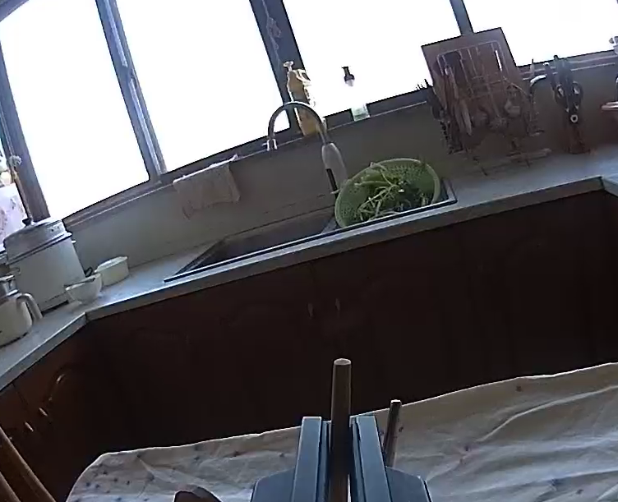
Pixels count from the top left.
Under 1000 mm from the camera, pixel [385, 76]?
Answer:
No
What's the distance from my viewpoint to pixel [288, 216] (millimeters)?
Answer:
The depth is 1746 mm.
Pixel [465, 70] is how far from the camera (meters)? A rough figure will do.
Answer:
About 1.36 m.
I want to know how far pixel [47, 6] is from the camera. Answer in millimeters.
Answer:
Looks like 1941 mm.
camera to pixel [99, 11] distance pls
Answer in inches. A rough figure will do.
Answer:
Depth: 75 in.
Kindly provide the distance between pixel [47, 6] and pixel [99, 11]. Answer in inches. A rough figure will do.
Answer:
Around 13 in.
